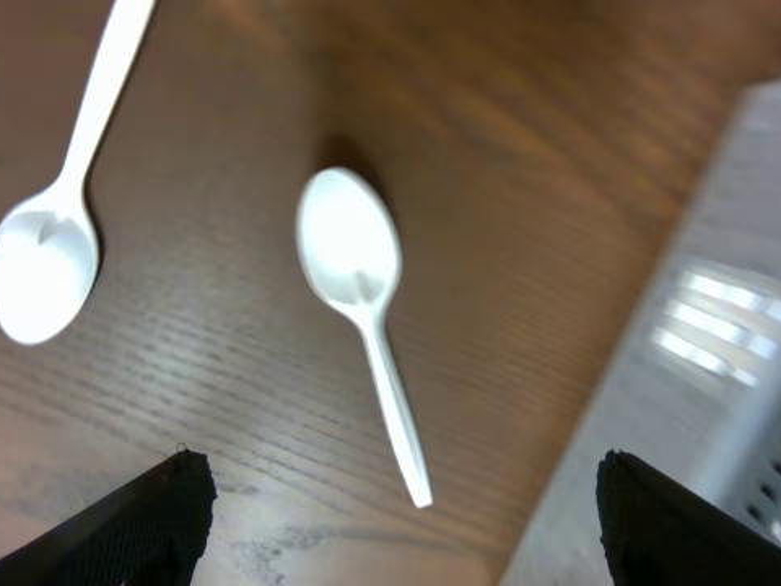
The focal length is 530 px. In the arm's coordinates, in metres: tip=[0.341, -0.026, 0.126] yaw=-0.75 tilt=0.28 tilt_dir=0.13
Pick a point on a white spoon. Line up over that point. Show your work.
White spoon: pixel (350, 253)
Going straight down, the gripper lands at: (340, 300)
Offset right in the picture ≈ 0.005 m
Offset up in the picture ≈ 0.020 m
Picture right, in the arm's axes = (cos(yaw), sin(yaw)) = (cos(-0.75), sin(-0.75)) = (0.732, -0.682)
Picture up, in the arm's axes = (-sin(yaw), cos(yaw)) = (0.682, 0.732)
Move = offset right × picture right + offset up × picture up = 0.005 × (0.732, -0.682) + 0.020 × (0.682, 0.732) = (0.017, 0.011) m
New position = tip + move = (0.341, -0.026) + (0.017, 0.011) = (0.358, -0.015) m
Distance to move = √(0.017² + 0.011²) = 0.02025 m
Lined up to begin with (within 0.02 m)? 0.02025 ≥ 0.02, so no
